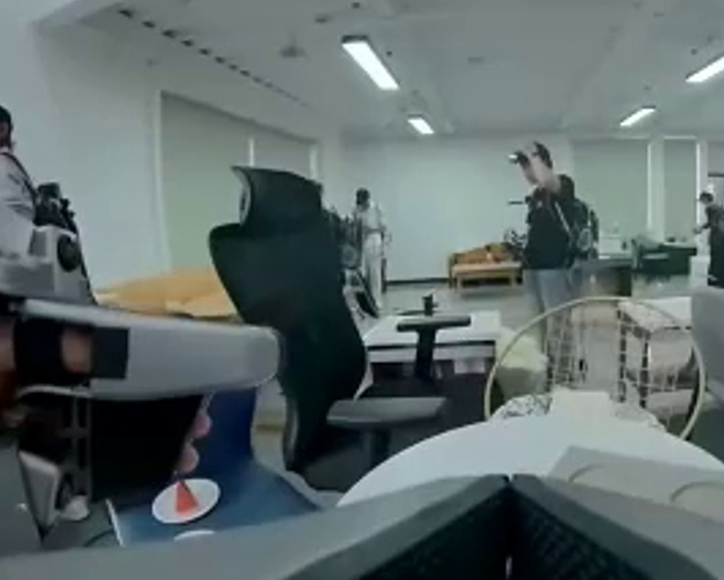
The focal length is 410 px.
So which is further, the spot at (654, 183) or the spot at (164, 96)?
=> the spot at (654, 183)
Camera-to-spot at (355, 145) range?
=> 5.43 meters
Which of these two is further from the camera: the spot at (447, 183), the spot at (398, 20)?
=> the spot at (447, 183)
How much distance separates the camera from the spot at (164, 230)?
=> 3.54 meters
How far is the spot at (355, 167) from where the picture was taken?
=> 5.49 meters
